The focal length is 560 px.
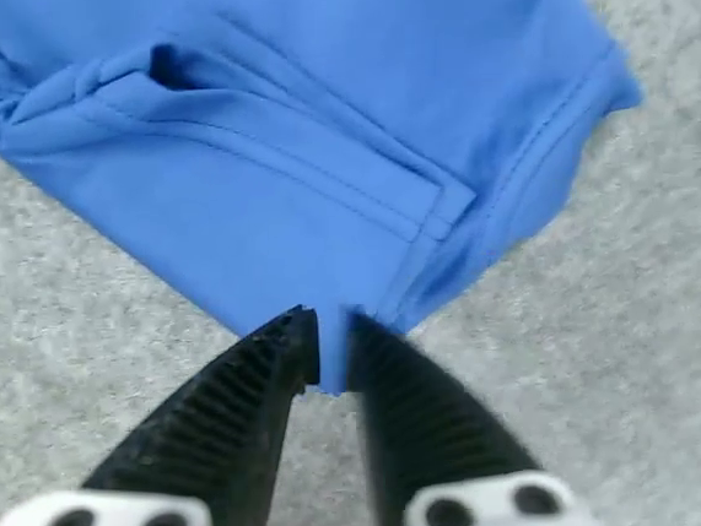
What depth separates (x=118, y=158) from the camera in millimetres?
166

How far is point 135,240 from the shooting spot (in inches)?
6.82

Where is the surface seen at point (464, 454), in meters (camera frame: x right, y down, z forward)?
(0.018, 0.030, 0.089)

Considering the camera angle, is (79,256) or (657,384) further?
(657,384)

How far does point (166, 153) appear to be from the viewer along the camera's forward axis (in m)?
0.167

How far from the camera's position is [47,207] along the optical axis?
0.177 m

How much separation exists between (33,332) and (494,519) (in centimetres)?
17.4

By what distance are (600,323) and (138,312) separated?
0.171 meters

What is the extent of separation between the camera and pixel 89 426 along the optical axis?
20.9cm

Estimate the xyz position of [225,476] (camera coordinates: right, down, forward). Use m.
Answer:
(-0.019, 0.032, 0.086)

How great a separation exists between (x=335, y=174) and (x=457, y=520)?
0.369ft

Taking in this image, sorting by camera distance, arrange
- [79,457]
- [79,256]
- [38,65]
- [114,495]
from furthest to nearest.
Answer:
[79,457]
[79,256]
[38,65]
[114,495]

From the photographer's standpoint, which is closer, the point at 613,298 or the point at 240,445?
the point at 240,445

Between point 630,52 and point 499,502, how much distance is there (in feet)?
0.510

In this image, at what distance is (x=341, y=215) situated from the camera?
0.172m

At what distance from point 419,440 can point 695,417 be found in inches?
8.04

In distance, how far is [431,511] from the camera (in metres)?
0.077

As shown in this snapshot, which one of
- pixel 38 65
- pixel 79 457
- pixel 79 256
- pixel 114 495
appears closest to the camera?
pixel 114 495

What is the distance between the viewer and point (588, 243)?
201 millimetres

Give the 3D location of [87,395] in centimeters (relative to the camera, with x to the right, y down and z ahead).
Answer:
(-9.4, 4.8, 20.4)

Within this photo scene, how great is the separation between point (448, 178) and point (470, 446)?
0.095 m

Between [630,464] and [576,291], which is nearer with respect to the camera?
[576,291]

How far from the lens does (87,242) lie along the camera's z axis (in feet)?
0.599
